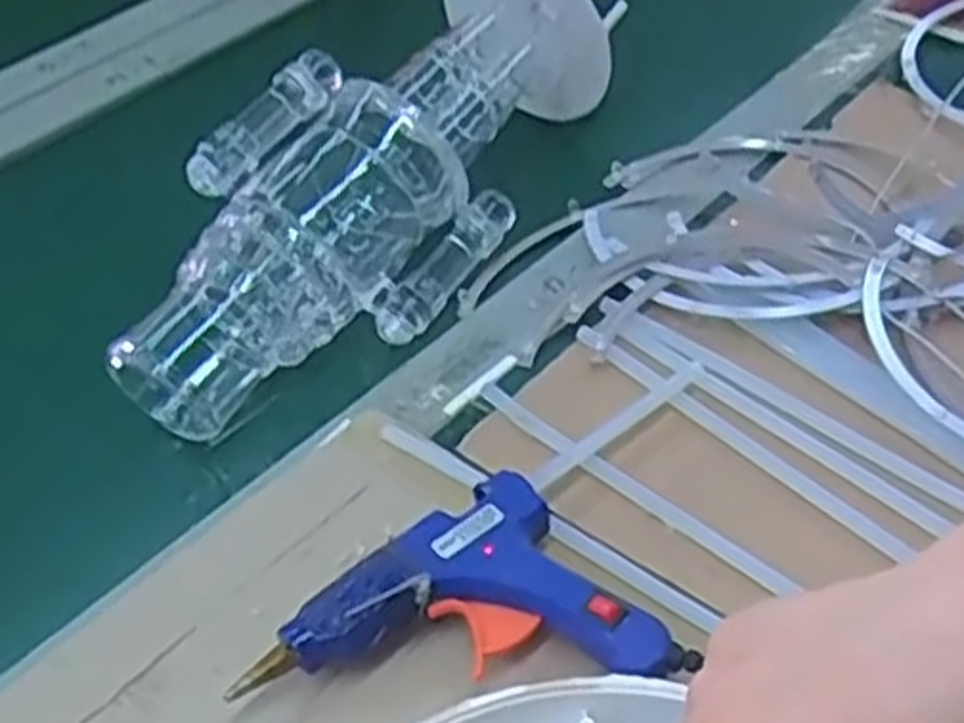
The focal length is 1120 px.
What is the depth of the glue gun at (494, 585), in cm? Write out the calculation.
Edges: (232, 687), (701, 666)
Real size ≈ 17.2 cm
Size in the image = √((701 - 232)² + (687 - 666)²) = 469 px
Depth = focal length · real size / size in the image = 1120 · 17.2 / 469 = 41.1 cm
